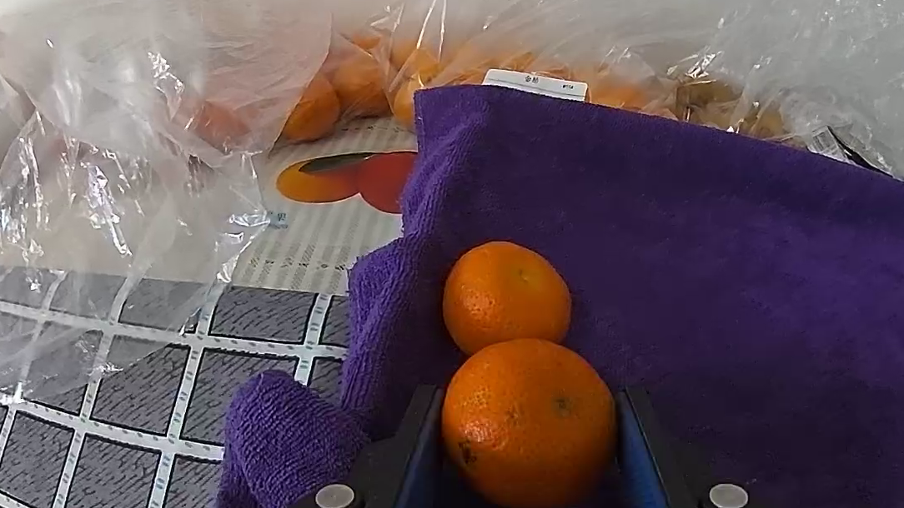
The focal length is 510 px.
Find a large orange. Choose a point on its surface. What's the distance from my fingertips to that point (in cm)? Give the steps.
Where the fingertips would meet: at (528, 403), depth ≈ 13.1 cm
Large orange: at (526, 414), depth ≈ 10.0 cm
Forward = object depth − fingertip depth = 10.0 − 13.1 = -3.1 cm
Right of the fingertips ≈ 0.0 cm
Down from the fingertips ≈ -0.6 cm
Total distance = √(forward² + right² + down²) = √((-3.1)² + 0.0² + (-0.6)²) = 3.2 cm
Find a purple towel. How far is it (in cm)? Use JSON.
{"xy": [809, 316], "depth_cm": 19.4}
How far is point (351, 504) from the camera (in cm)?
7.4
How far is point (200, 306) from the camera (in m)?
0.160
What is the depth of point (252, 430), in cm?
9.7
